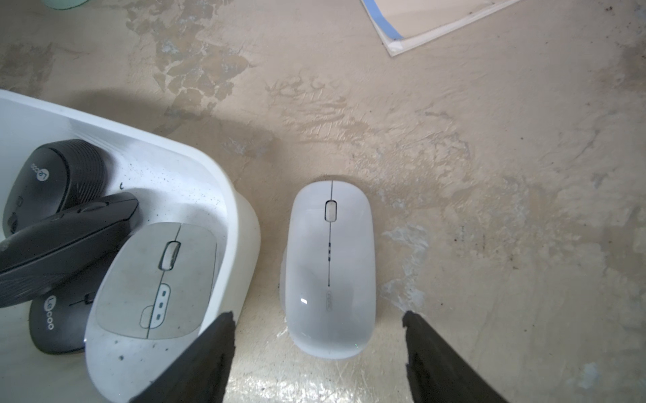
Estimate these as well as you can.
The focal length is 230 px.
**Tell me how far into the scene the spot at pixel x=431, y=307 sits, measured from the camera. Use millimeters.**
Roughly 157 millimeters.

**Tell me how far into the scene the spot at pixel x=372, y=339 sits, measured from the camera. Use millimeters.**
Roughly 157 millimeters.

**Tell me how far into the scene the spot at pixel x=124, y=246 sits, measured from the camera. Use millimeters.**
Roughly 146 millimeters.

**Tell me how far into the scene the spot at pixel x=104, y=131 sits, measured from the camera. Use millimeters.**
Roughly 145 millimeters.

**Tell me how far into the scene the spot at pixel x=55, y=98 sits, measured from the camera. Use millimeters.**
Roughly 241 millimeters.

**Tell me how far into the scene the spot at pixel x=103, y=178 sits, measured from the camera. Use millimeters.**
Roughly 197 millimeters.

